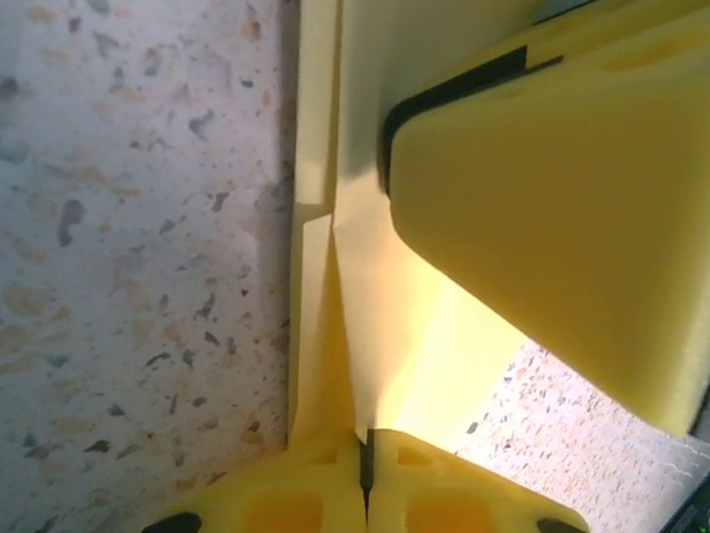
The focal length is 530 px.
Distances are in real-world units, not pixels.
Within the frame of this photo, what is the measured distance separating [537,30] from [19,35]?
71 millimetres

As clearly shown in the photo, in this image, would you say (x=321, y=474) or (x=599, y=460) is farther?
(x=599, y=460)

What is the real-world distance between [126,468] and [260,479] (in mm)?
18

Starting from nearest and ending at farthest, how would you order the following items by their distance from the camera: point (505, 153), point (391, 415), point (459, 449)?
point (505, 153) < point (391, 415) < point (459, 449)

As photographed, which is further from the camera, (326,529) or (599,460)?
(599,460)

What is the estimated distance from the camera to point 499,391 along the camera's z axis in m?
0.135

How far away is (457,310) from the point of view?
0.104 m

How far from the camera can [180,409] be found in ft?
0.239

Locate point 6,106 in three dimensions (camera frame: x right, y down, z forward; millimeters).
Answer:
(-33, -15, 49)

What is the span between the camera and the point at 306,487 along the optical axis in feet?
0.228

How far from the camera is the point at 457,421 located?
123 millimetres

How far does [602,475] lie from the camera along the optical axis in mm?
225

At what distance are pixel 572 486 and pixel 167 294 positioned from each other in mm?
192

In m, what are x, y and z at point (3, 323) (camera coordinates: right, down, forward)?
(-0.037, 0.006, 0.055)

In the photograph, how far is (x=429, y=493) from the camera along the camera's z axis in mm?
69

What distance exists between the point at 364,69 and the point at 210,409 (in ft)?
0.173

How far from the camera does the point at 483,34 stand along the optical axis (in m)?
0.086

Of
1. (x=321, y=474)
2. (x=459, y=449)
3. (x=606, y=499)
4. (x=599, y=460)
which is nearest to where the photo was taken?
(x=321, y=474)

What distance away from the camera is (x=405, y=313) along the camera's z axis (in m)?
0.093

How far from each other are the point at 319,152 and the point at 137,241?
27mm

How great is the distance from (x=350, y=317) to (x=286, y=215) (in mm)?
20

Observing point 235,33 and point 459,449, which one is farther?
point 459,449

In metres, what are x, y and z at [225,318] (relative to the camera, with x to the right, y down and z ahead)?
(-0.018, 0.007, 0.073)
